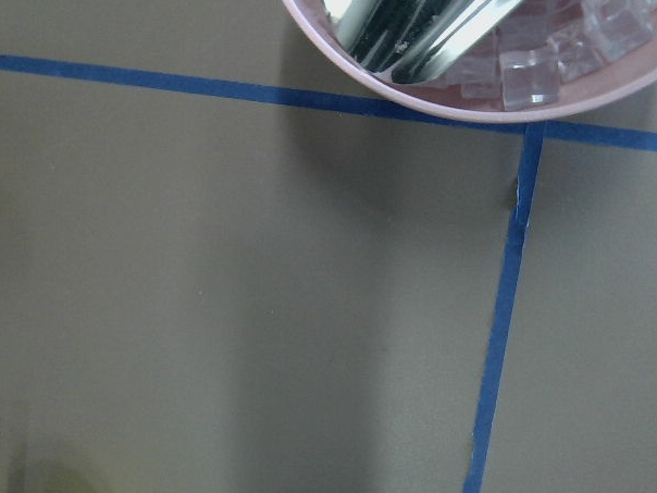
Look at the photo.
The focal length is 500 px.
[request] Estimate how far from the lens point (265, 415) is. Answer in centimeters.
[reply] approx. 31.3 centimeters
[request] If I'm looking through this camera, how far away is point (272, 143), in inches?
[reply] approx. 11.8 inches
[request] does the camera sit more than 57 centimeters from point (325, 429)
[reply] no
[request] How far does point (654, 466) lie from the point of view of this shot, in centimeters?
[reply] approx. 28.2 centimeters
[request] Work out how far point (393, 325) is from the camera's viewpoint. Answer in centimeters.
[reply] approx. 29.7 centimeters
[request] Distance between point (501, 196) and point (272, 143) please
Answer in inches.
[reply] approx. 5.4 inches
